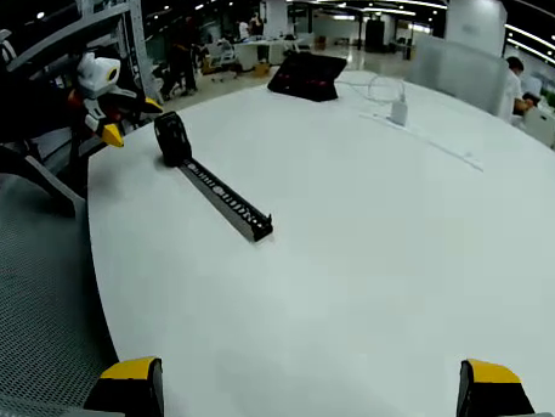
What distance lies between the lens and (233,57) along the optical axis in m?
4.199

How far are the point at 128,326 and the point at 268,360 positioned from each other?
0.471 feet

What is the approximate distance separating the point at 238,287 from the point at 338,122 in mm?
400

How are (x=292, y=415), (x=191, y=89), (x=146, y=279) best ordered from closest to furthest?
1. (x=292, y=415)
2. (x=146, y=279)
3. (x=191, y=89)

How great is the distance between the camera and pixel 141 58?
91.1 centimetres

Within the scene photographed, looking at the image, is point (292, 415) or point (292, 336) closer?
point (292, 415)

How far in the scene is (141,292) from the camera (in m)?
0.231

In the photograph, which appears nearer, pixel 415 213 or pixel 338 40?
pixel 415 213

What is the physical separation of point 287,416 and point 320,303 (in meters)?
0.100

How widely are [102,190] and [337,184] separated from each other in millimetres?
416

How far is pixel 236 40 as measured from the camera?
4145 mm

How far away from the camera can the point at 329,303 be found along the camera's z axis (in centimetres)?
20.5

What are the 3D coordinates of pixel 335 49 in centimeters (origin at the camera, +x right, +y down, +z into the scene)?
(114.0, -354.6, 479.3)

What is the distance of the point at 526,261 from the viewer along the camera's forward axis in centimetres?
20.2

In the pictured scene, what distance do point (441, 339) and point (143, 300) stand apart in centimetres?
28.0

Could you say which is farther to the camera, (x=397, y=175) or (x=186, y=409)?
(x=397, y=175)

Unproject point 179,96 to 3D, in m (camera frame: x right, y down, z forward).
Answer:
(-1.488, -1.667, 3.381)

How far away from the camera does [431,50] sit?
2.817ft

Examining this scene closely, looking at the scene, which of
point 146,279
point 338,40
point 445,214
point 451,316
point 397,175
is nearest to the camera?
point 451,316

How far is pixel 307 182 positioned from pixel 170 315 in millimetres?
231

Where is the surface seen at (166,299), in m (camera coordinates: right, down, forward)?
(-0.110, 0.084, 0.223)

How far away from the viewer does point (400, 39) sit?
14.121 feet

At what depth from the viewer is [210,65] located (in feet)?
14.108
